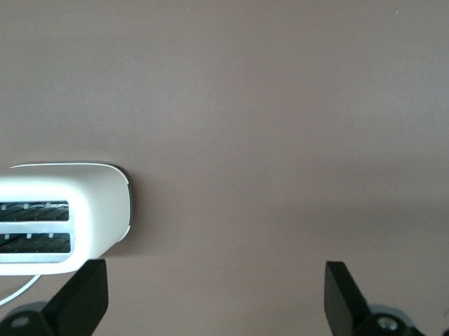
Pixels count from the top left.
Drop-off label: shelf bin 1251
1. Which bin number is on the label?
Bin 1251
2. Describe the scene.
A pale two-slot appliance with a cord lies at the left edge of a plain brownish-grey surface, partly cut off by the frame. Two black gripper fingers reach in from the bottom of the picture. The rest of the surface is mostly empty.
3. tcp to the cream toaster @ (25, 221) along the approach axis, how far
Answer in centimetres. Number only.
32.7
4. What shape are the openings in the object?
They are long, narrow rectangles.
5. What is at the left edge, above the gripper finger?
It is a white toaster.
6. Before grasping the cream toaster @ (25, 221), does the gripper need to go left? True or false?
true
